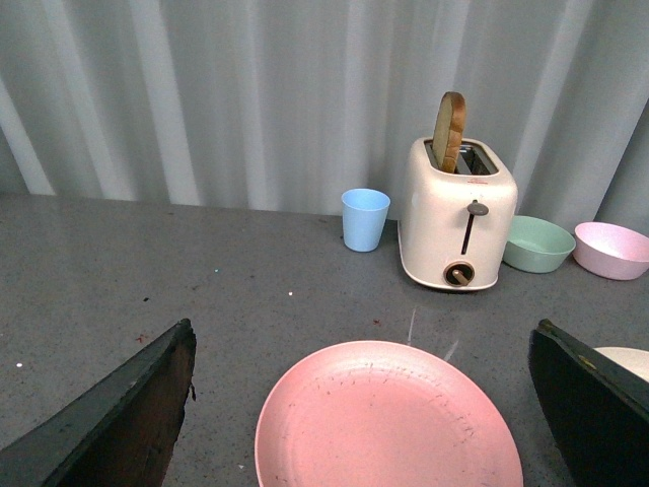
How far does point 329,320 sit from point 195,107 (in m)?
0.440

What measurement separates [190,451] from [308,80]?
55.9cm

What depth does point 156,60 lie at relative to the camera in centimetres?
64.0

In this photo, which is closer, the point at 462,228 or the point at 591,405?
the point at 591,405

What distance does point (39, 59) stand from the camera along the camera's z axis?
0.693 m

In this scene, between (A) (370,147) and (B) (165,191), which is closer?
(A) (370,147)

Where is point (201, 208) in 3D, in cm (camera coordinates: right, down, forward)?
(-24.3, -8.1, 79.9)

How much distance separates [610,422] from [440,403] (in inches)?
14.45

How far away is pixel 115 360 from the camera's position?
45.5 centimetres

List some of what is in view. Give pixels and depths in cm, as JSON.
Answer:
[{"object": "pink plate", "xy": [385, 422], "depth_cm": 39.6}]

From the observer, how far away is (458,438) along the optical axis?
381 millimetres

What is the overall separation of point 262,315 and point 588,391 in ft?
1.543

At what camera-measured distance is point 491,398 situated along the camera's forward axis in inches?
16.88

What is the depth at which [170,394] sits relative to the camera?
0.085 metres

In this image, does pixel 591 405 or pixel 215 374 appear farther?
pixel 215 374

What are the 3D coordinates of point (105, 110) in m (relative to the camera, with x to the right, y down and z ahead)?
(-0.379, -0.242, 0.698)

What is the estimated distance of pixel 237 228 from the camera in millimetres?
730

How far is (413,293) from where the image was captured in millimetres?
576
